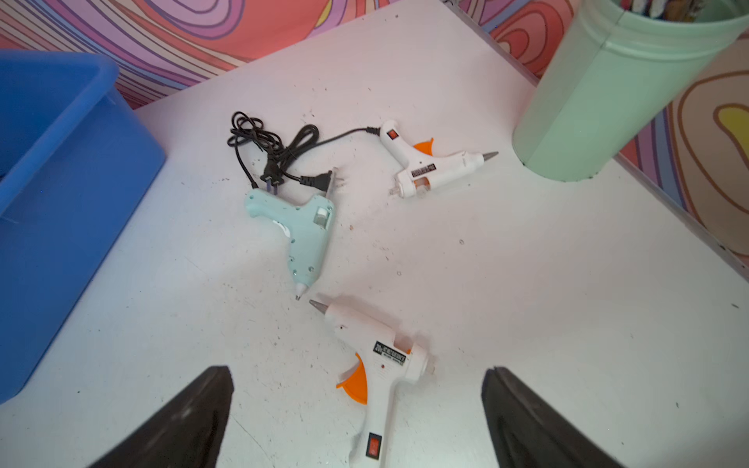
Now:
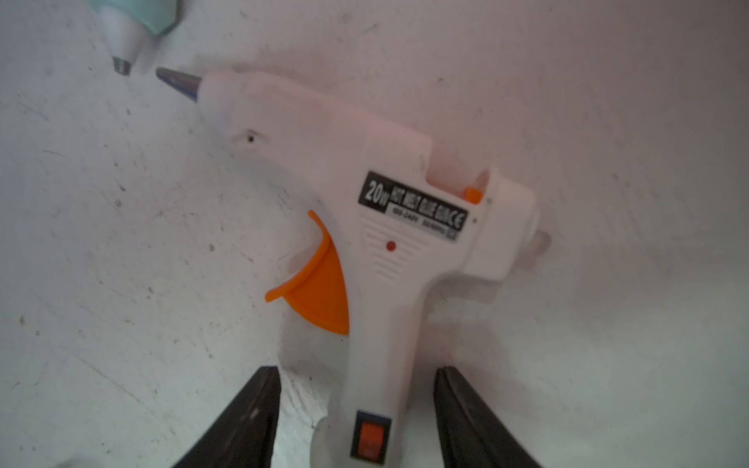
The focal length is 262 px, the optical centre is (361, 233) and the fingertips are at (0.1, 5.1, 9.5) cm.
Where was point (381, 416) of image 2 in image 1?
[378, 435]
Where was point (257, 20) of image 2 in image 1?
[341, 284]
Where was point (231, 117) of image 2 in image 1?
[336, 320]
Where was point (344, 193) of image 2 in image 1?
[369, 348]
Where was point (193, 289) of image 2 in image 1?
[300, 384]
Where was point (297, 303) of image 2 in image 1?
[346, 390]
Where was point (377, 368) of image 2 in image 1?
[377, 413]
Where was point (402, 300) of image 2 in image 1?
[386, 387]
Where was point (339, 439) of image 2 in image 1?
[361, 448]
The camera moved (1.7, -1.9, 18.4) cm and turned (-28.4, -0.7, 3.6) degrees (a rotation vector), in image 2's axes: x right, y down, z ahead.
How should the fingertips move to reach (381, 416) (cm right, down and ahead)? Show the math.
Match in image 1: (378, 435)
Lens distortion: small, but non-square pixels can throw off triangulation
Depth ≈ 8.1 cm
Right of the camera ≈ 0.6 cm
Down from the camera ≈ 5.3 cm
From the fingertips = (right, down, depth) - fingertips = (0.6, 5.3, 8.1) - (0.1, 5.1, 9.5) = (0.5, 0.2, -1.4) cm
Between the fingers? yes
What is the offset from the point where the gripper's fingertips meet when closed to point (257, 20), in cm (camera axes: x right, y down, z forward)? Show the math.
Match in image 1: (341, 284)
Lens distortion: small, but non-square pixels can throw off triangulation
Depth ≈ 9.3 cm
Right of the camera ≈ -3.7 cm
Down from the camera ≈ -7.1 cm
From the fingertips = (right, down, depth) - fingertips = (-3.7, -7.1, 9.3) - (0.1, 5.1, 9.5) = (-3.8, -12.2, -0.2) cm
Between the fingers? no
